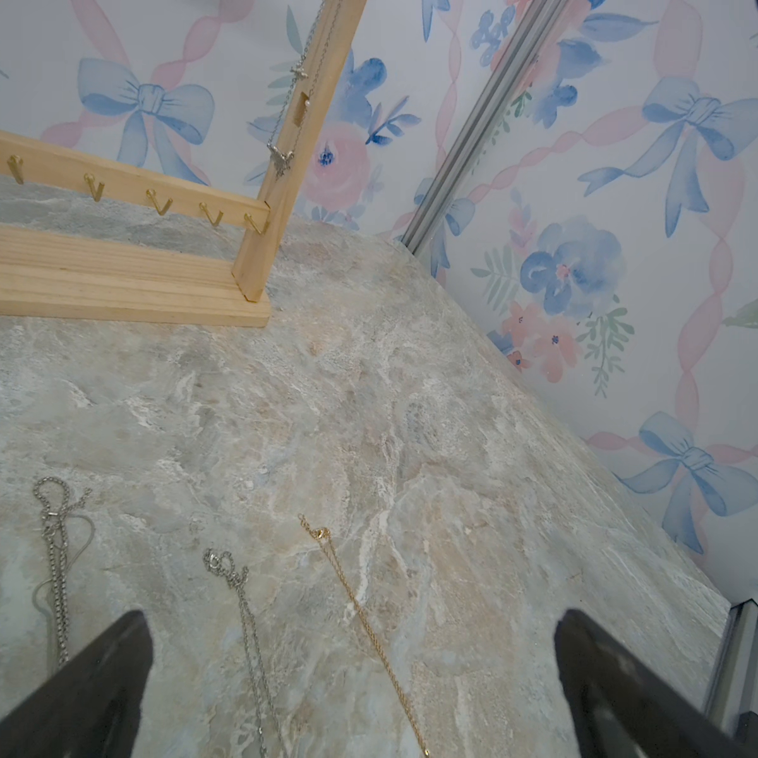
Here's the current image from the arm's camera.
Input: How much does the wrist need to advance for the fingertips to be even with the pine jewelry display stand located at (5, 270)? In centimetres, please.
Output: 23.8 cm
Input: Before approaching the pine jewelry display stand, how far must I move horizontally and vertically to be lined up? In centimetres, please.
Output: left 24.7 cm, up 2.2 cm
